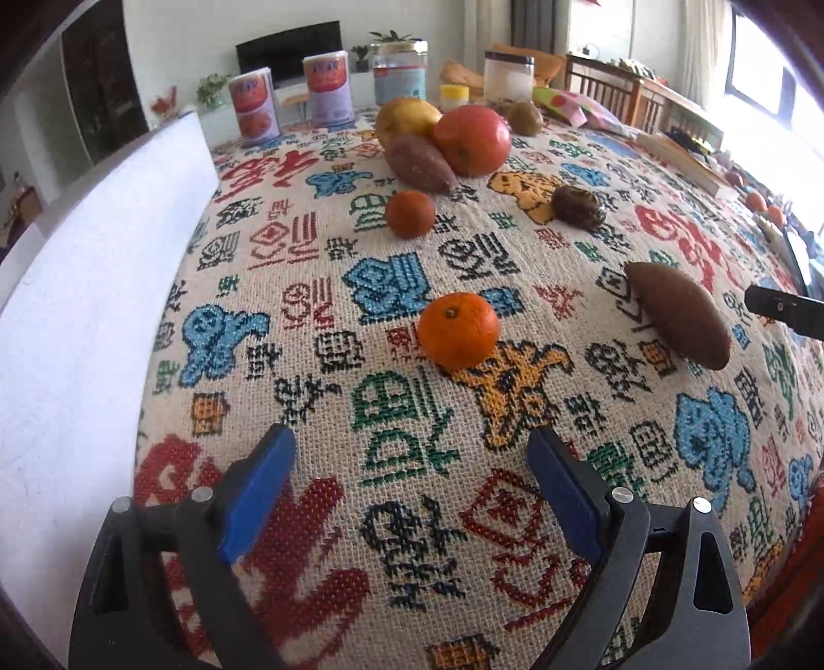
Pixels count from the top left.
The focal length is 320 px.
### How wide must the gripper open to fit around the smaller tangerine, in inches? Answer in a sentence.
To grasp the smaller tangerine, the gripper must open about 1.2 inches.

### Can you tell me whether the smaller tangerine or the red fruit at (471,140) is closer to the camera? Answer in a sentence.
The nearer to the camera, of the smaller tangerine and the red fruit at (471,140), is the smaller tangerine.

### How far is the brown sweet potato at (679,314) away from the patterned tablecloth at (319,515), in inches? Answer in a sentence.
The straight-line distance between the brown sweet potato and the patterned tablecloth is 7.6 inches.

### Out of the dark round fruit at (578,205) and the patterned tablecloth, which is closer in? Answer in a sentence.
Of the dark round fruit at (578,205) and the patterned tablecloth, the camera is closer to the patterned tablecloth.

